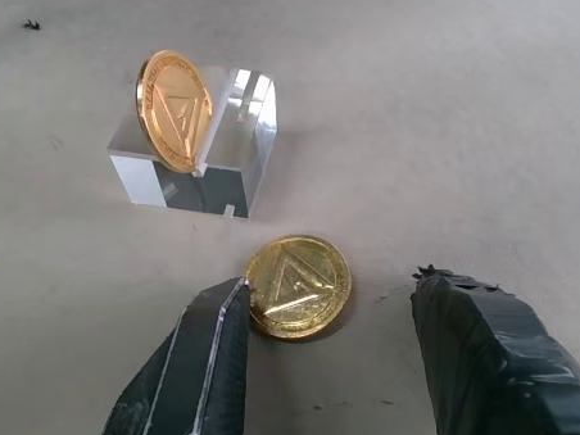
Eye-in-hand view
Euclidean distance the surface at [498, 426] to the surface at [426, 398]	3.0 cm
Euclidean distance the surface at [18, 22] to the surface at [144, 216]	9.1 cm
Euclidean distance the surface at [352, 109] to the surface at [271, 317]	6.3 cm
